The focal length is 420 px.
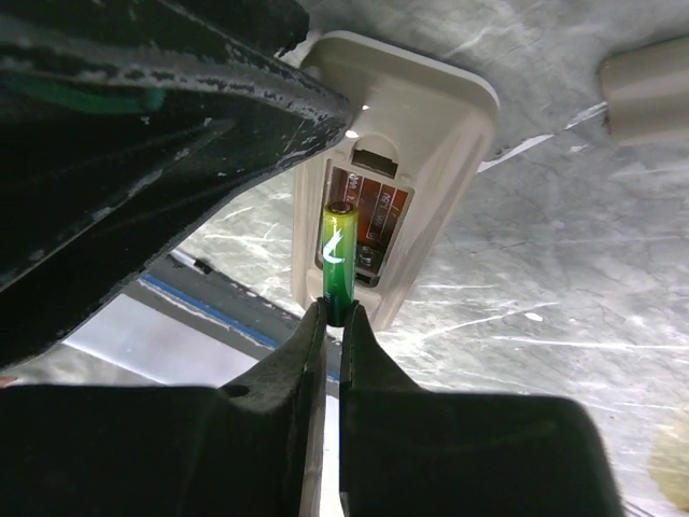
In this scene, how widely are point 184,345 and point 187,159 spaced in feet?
1.23

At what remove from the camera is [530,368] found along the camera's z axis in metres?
0.24

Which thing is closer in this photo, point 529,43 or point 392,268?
point 529,43

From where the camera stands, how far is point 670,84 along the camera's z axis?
8.8 centimetres

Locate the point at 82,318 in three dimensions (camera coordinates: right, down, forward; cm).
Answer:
(-4.6, 1.1, 7.2)

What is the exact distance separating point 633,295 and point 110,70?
0.572 feet

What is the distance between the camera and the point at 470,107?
0.303 feet

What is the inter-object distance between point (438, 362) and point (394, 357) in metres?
0.03

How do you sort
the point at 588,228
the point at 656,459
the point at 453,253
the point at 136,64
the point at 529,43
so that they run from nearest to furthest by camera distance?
the point at 136,64 < the point at 529,43 < the point at 588,228 < the point at 453,253 < the point at 656,459

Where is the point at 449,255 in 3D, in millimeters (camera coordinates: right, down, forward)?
(38, 0, 167)

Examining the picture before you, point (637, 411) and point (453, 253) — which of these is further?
point (637, 411)

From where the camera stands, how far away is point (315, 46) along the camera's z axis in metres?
0.10

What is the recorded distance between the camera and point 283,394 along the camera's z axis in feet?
0.22

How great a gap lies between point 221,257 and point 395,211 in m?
0.14

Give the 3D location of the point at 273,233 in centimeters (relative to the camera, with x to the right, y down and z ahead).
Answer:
(-3.5, -1.1, 19.1)

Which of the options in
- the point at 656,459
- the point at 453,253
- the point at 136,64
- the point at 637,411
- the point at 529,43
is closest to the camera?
the point at 136,64

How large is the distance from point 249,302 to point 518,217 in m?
0.18

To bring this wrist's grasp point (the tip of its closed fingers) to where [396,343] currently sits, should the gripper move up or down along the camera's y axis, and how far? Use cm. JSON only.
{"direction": "down", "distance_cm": 3.4}

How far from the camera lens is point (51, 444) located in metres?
0.03

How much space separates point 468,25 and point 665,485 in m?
0.43

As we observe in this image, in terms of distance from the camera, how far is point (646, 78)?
0.290 ft

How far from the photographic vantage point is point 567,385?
240 mm

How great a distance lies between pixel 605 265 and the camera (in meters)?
0.15

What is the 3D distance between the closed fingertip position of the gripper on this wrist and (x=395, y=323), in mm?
93

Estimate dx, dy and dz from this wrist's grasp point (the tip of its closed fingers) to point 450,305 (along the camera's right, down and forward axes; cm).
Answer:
(5.2, 0.5, 5.2)

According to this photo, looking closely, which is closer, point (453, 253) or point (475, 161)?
point (475, 161)

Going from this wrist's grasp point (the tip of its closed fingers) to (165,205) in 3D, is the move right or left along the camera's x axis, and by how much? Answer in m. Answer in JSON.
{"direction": "left", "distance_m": 0.030}
